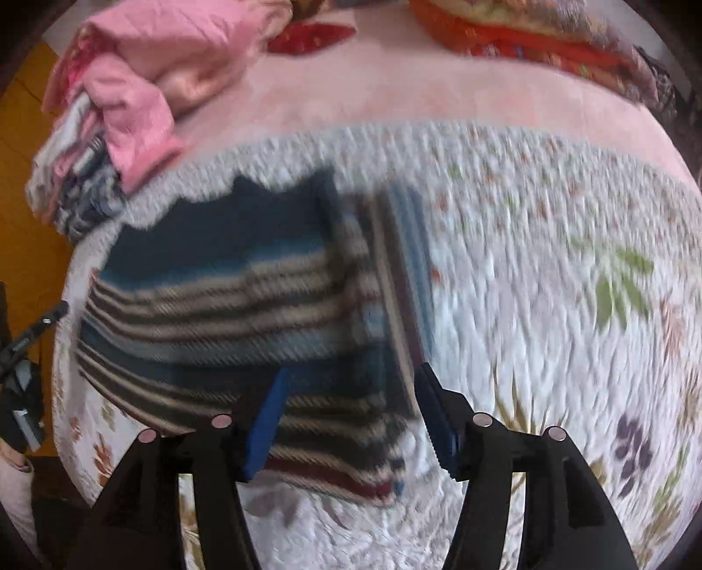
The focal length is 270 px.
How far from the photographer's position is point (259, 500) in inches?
7.36

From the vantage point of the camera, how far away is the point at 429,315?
17.2 centimetres

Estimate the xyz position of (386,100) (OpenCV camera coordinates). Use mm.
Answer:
(48, -270, 292)

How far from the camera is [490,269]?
19.4 centimetres

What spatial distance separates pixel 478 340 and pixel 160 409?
32.4cm

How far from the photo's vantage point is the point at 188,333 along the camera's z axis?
0.226 metres

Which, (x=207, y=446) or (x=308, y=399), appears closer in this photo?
(x=207, y=446)

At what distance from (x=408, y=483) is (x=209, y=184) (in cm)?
41.3

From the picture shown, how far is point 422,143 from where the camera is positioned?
0.251 m

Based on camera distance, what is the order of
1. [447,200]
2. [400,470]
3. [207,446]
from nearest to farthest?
[207,446] → [400,470] → [447,200]

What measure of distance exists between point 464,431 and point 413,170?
9.62 inches

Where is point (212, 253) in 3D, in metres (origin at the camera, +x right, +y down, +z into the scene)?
(-0.148, -0.049, 0.258)

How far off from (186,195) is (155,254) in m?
0.102

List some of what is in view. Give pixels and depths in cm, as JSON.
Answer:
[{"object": "striped sleeve", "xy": [399, 272], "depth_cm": 17.5}]

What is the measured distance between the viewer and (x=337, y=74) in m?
0.348

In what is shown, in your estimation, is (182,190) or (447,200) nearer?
(447,200)

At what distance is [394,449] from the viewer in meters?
0.162

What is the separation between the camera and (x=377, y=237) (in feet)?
0.613
